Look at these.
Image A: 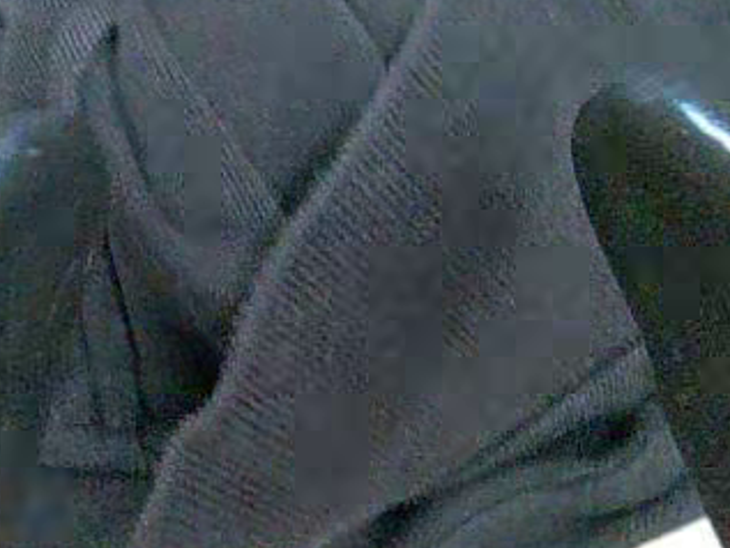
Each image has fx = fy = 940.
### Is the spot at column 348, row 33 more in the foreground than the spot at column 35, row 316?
no

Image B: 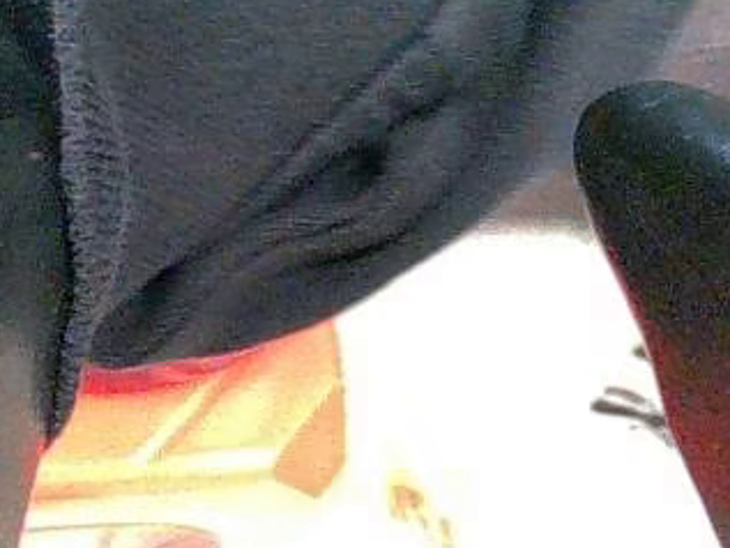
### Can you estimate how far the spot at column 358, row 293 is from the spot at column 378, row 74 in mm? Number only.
38

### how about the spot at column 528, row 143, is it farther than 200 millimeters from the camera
no

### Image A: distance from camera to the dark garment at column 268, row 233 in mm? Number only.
120

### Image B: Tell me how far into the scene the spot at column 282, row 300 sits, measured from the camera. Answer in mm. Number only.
135

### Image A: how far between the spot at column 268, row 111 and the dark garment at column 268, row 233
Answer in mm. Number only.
17

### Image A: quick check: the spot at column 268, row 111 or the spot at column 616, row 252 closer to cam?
spot at column 616, row 252

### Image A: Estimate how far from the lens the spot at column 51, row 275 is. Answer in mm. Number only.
81

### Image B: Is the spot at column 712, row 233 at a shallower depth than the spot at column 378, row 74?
yes

